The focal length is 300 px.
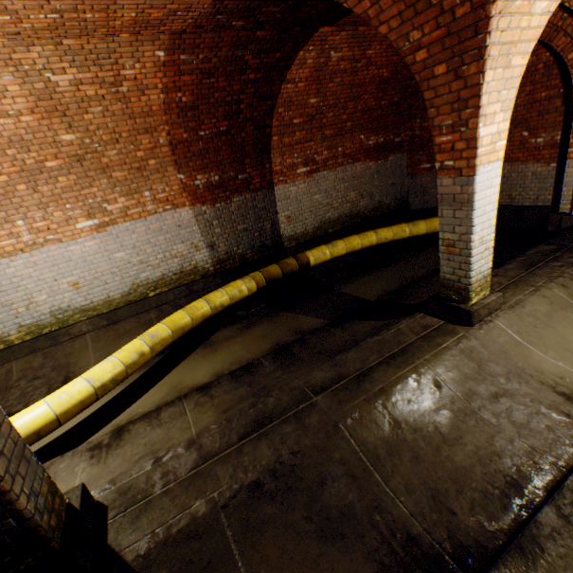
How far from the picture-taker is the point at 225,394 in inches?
159

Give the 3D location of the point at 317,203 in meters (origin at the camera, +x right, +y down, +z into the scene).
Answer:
(0.84, -2.25, 8.26)

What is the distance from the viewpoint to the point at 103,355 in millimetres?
5721

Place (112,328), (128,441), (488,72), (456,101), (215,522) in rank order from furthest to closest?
1. (112,328)
2. (128,441)
3. (456,101)
4. (488,72)
5. (215,522)

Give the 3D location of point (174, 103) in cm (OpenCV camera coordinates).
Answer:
(-203, -331, 552)

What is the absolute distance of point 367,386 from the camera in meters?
3.25

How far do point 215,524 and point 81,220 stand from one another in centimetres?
571

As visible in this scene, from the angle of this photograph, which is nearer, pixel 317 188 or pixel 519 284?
pixel 519 284

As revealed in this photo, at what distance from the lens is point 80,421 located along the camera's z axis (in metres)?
4.37

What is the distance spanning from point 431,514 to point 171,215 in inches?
253

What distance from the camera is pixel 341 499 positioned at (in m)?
2.46

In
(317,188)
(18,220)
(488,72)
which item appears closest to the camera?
(488,72)

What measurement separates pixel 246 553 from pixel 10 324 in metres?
6.10

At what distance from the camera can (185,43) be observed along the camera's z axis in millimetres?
4657

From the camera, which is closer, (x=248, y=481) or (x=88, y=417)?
(x=248, y=481)

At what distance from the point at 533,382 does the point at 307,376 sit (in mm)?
2406

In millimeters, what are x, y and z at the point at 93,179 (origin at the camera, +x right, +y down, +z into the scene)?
(-3591, -1985, 5602)

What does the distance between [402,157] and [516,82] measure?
660 centimetres

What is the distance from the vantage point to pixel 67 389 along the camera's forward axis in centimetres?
390

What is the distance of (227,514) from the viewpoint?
236 cm

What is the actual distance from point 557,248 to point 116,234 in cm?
821

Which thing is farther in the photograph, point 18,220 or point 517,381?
point 18,220

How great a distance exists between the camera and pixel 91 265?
602 centimetres
